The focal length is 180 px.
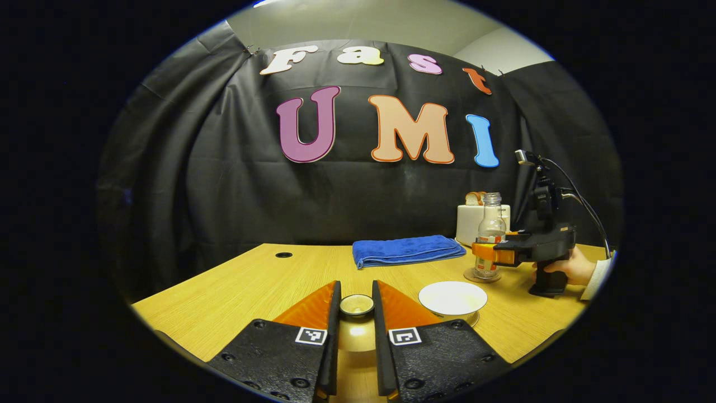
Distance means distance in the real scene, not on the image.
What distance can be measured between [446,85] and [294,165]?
0.85m

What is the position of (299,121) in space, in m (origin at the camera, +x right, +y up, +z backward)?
(-0.214, 0.362, -0.591)

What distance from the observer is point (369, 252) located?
484mm

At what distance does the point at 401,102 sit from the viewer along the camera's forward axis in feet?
1.98

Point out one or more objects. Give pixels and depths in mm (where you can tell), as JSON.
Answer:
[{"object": "lid", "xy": [356, 305]}, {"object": "bottle", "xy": [490, 235], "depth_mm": 260}, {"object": "folded blue towel", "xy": [406, 249], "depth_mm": 509}, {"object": "cup", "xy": [452, 298]}]

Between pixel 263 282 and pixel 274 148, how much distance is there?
0.54 m

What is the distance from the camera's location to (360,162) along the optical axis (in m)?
0.62

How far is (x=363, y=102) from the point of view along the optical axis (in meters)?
0.60

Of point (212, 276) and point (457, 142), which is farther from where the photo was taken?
point (457, 142)

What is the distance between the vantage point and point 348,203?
2.078ft

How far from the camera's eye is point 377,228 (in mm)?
642

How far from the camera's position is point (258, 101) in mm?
561

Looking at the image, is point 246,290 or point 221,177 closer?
point 246,290

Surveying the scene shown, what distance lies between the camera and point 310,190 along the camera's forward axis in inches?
24.68

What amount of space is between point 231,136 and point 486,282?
0.93 m

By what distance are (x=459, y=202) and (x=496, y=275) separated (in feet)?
1.47

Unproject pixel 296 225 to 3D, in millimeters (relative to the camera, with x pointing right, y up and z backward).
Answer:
(-220, -88, -632)
